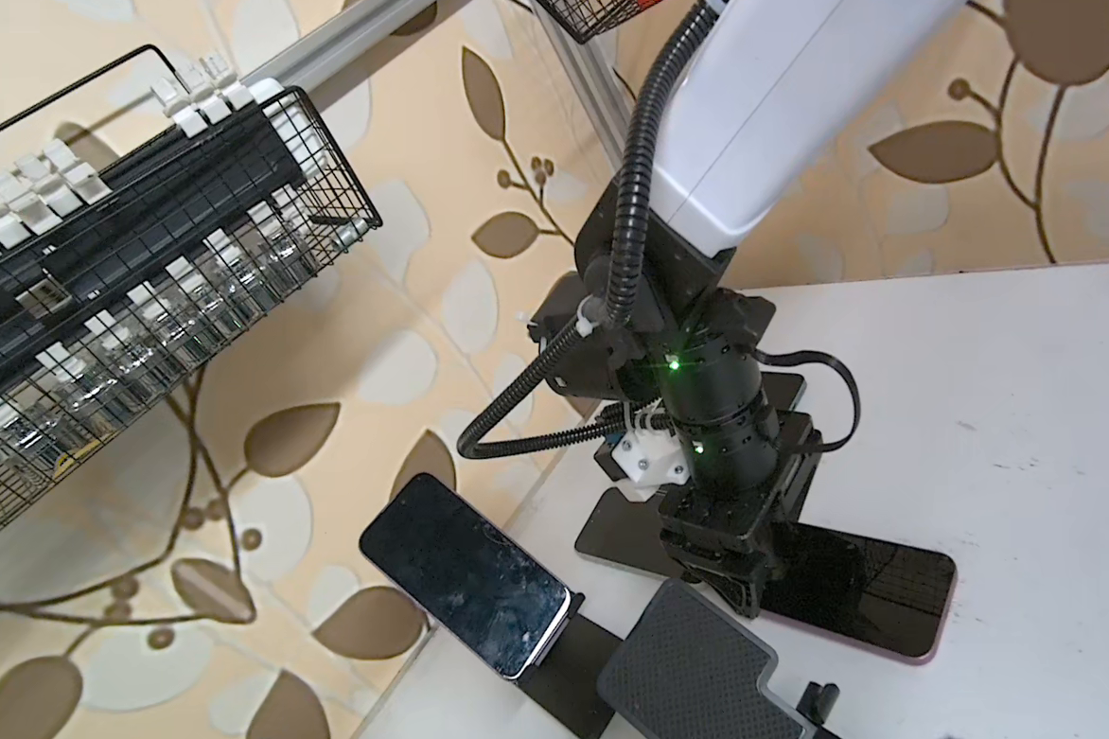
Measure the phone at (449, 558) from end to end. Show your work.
Physical size ≈ 14.7 cm
Opposite edges: (387, 505), (550, 644)
Size in pixels = √((550 - 387)² + (644 - 505)²) = 214 px
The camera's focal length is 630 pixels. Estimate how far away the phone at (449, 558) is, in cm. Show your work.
Distance = focal length × physical size / size in pixels = 630 × 14.7 / 214 = 43.3 cm
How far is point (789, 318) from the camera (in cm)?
65.4
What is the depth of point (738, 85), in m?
0.210
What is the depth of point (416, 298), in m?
0.612
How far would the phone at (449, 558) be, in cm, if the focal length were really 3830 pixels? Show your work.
Distance = focal length × physical size / size in pixels = 3830 × 14.7 / 214 = 263.1 cm
